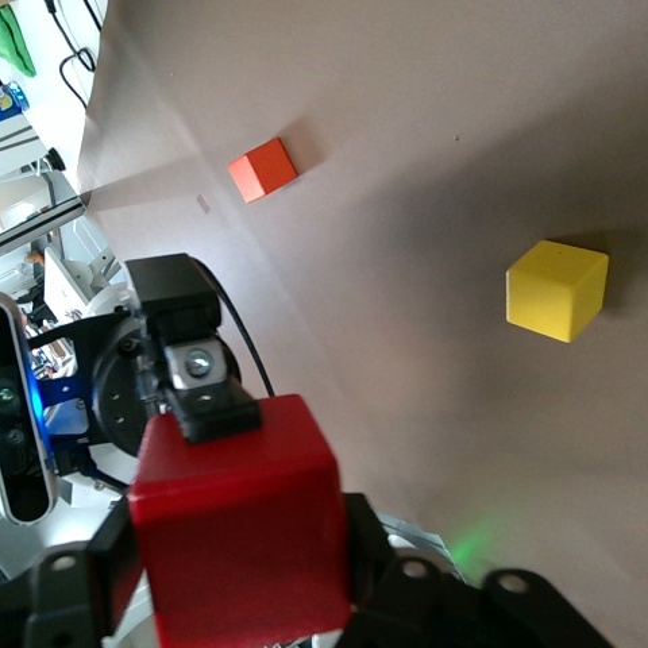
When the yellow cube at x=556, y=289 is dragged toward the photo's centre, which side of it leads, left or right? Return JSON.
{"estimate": "left"}
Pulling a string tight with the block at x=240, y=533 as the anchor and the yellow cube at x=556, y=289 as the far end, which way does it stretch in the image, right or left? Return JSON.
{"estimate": "right"}
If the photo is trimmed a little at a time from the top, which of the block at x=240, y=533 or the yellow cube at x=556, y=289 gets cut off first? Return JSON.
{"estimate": "the yellow cube"}
